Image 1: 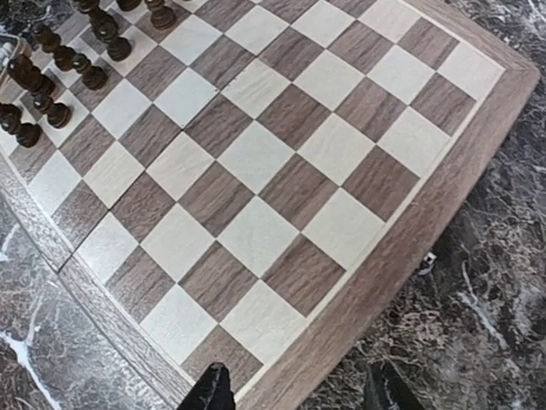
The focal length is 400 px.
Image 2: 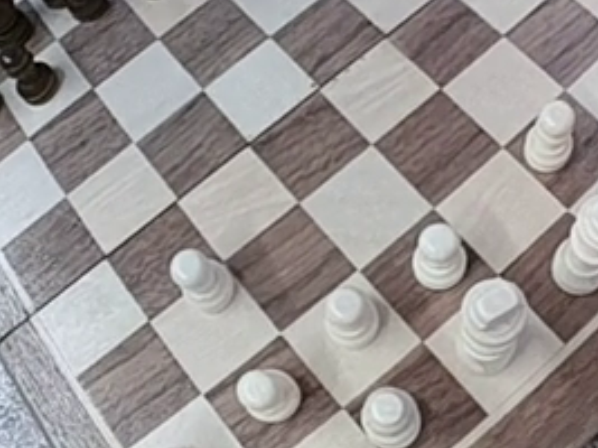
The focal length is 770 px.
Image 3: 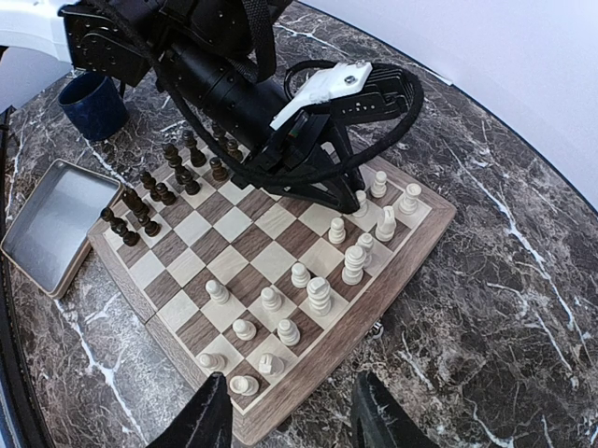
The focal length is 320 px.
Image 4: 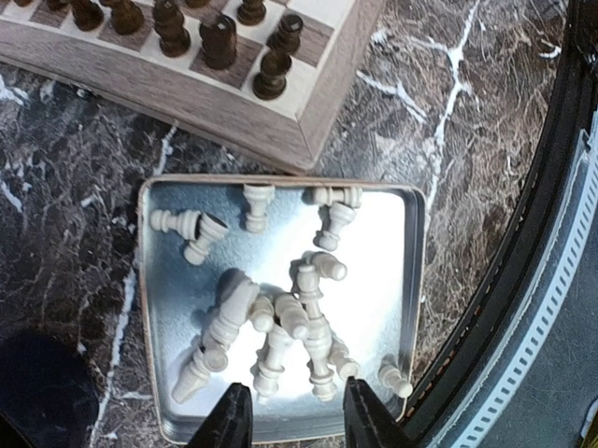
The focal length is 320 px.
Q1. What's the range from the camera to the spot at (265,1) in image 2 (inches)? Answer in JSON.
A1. {"answer_in": 10.8}

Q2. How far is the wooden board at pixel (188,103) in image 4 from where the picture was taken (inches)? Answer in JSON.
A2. {"answer_in": 5.8}

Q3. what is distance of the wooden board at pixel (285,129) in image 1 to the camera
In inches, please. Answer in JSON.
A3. {"answer_in": 8.4}

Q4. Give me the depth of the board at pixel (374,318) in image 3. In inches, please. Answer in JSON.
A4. {"answer_in": 9.8}

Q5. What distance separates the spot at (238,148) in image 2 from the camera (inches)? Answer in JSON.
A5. {"answer_in": 10.1}

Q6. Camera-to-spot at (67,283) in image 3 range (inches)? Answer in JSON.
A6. {"answer_in": 12.1}

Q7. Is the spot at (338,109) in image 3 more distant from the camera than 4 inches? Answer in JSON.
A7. {"answer": true}

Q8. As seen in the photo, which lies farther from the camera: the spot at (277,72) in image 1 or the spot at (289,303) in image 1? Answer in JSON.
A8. {"answer": "spot at (277,72) in image 1"}

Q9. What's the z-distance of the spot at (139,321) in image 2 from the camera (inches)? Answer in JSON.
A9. {"answer_in": 9.6}

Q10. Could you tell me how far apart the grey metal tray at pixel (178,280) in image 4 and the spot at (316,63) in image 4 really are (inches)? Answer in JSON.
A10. {"answer_in": 5.6}

